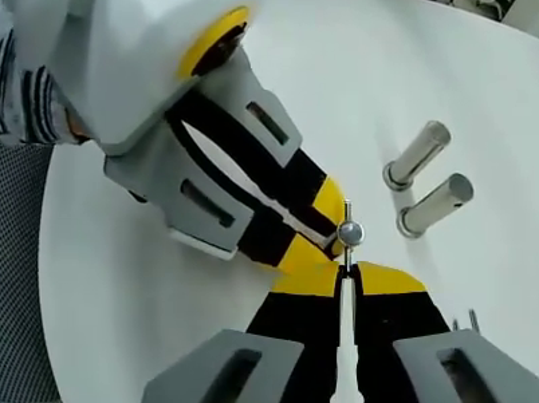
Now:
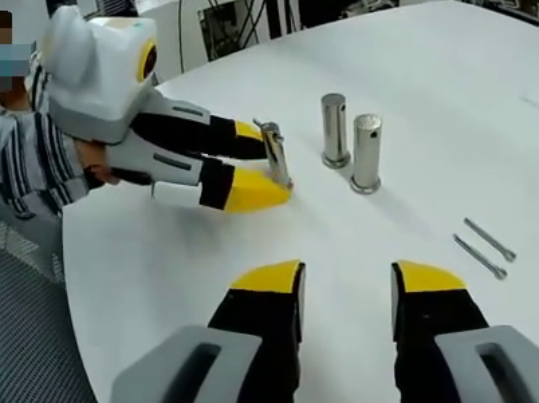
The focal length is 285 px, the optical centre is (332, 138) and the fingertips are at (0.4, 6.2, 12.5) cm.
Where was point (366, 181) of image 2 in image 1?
[415, 227]
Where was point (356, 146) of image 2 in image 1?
[433, 199]
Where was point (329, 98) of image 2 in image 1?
[436, 130]
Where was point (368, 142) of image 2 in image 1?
[446, 206]
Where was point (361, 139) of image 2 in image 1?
[442, 200]
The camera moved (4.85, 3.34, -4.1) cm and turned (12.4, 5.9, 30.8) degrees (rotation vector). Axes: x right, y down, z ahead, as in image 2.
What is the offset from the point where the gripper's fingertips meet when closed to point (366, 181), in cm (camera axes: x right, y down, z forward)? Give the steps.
In image 1: (415, 227)
Lens distortion: too large to triangulate
Estimated depth: about 22.3 cm
Right of the camera = (x - centre x) * depth / focal length = (366 - 332) * 22.3 / 285 = 2.7 cm
Down from the camera = (y - centre y) * depth / focal length = (181 - 138) * 22.3 / 285 = 3.4 cm
Offset = (right, down, depth) - fingertips = (2.7, 3.4, 22.3) - (0.4, 6.2, 12.5) = (2.3, -2.8, 9.8) cm
If I closed now, would that point be between the fingertips? no
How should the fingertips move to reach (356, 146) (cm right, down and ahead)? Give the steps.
In image 1: (433, 199)
Lens distortion: small
With the camera's turn undone = (433, 199) rotated by (-12.4, -5.9, -30.8) degrees = (440, 206)
Parallax in x = 440 - 356 = 84 px
Pixels from centre = 440 - 332 = 108 px
Depth = (focal length * move right - pixels from centre * move ahead) / parallax = (285 * 4.85 - 108 * (-4.1)) / 84 = (1382.25 - (-442.8)) / 84 = 1825.05 / 84 = 21.7 cm
Right of the camera = (x - centre x) * depth / focal length = (356 - 332) * 21.7 / 285 = 1.8 cm
Down from the camera = (y - centre y) * depth / focal length = (146 - 138) * 21.7 / 285 = 0.6 cm
Offset = (right, down, depth) - fingertips = (1.8, 0.6, 21.7) - (0.4, 6.2, 12.5) = (1.4, -5.6, 9.2) cm
If I closed now, would that point be between the fingertips? no
